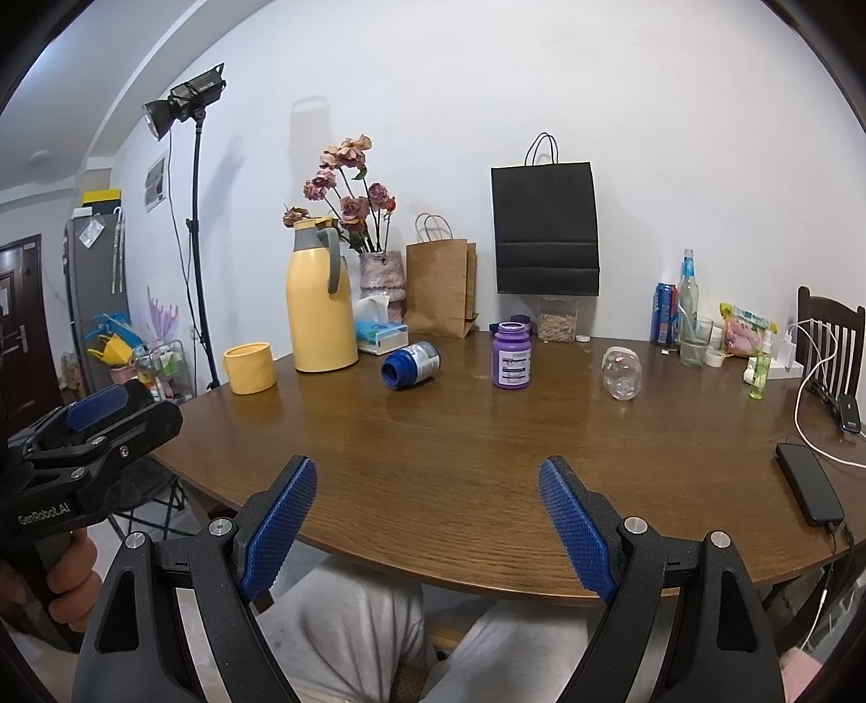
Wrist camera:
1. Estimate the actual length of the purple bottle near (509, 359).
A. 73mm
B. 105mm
B
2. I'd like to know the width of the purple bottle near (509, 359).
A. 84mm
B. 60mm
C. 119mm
B
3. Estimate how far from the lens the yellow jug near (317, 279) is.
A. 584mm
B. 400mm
A
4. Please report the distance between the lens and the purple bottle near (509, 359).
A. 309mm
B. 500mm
B
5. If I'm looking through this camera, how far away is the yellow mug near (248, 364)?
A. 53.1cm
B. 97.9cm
A
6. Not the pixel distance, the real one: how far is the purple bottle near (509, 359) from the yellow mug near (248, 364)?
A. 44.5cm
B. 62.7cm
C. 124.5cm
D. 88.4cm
A
